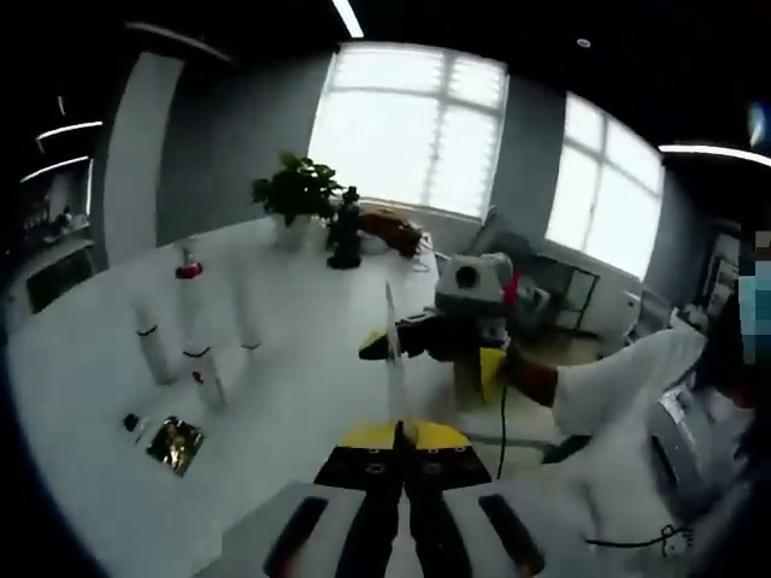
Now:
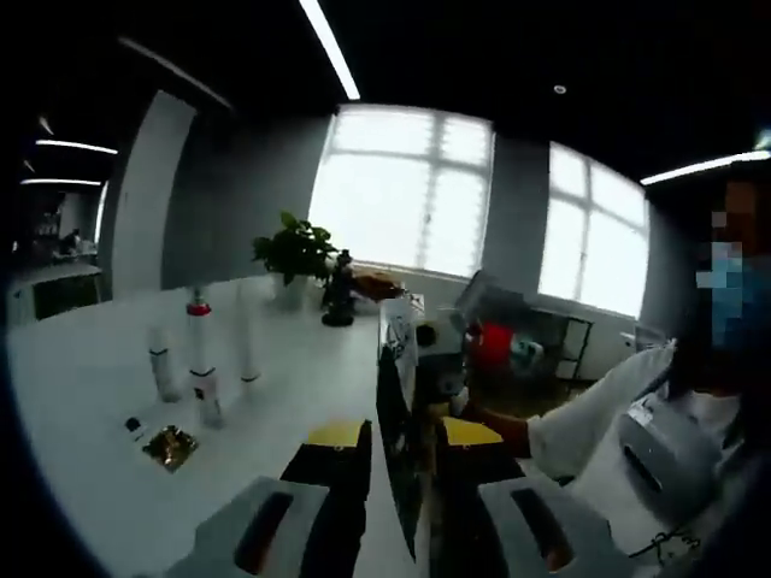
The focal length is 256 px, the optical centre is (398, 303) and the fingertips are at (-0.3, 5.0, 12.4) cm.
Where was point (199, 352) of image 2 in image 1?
[189, 330]
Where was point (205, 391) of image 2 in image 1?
[203, 373]
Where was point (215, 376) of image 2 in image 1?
[211, 354]
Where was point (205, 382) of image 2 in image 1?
[202, 363]
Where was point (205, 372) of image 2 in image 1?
[200, 353]
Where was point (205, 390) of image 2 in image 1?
[203, 372]
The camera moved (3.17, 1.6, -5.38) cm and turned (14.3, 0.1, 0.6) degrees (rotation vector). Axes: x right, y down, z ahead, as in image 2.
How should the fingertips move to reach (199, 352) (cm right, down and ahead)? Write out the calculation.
In image 1: (189, 330)
Lens distortion: too large to triangulate
Estimated depth ≈ 23.2 cm
Right of the camera ≈ -23.7 cm
Down from the camera ≈ 5.8 cm
From the fingertips = (right, down, depth) - fingertips = (-23.7, 5.8, 23.2) - (-0.3, 5.0, 12.4) = (-23.4, 0.8, 10.8) cm
Would closing now pinch that exact spot? no
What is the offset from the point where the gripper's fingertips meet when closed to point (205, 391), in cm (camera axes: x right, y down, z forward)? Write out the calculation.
In image 1: (203, 373)
Lens distortion: too large to triangulate
Estimated depth ≈ 23.6 cm
Right of the camera ≈ -24.0 cm
Down from the camera ≈ 11.0 cm
From the fingertips = (right, down, depth) - fingertips = (-24.0, 11.0, 23.6) - (-0.3, 5.0, 12.4) = (-23.7, 6.0, 11.2) cm
Would closing now pinch that exact spot? no
